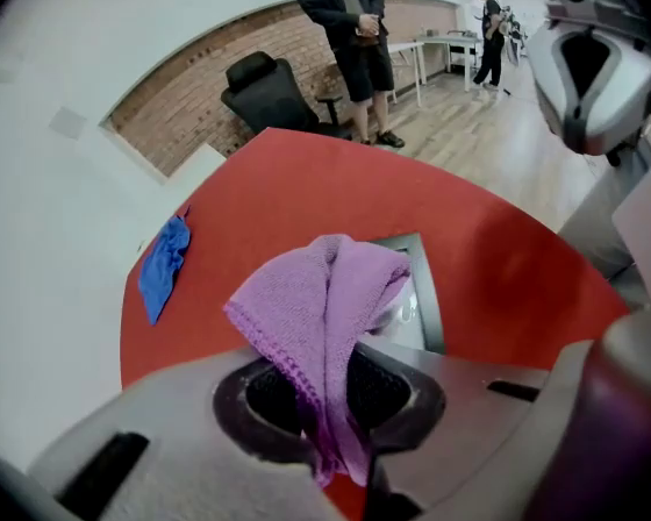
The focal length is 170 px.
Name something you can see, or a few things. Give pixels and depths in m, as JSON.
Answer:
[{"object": "purple cloth", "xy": [324, 300], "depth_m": 0.099}]

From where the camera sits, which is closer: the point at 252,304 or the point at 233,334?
the point at 252,304

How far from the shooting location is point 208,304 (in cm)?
23.3

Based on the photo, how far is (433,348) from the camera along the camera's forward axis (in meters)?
0.116

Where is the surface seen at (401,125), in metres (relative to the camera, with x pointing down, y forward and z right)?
(-1.363, 1.416, 0.781)

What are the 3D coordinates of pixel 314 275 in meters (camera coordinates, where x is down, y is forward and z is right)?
(0.008, 0.101, -0.006)

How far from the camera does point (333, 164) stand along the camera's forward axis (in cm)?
27.2

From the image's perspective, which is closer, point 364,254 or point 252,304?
point 252,304

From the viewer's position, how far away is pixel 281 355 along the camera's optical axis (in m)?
0.065

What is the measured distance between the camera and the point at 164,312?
270mm

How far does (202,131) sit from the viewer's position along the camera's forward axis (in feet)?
3.260

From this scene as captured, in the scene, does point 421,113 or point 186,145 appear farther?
point 421,113

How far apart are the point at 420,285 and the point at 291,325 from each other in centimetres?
11.4

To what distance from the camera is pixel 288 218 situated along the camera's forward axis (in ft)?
0.813

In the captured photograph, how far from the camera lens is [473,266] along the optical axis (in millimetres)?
135

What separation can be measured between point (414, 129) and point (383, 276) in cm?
193.3

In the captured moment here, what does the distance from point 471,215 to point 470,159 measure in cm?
143.9

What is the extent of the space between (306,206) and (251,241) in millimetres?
99
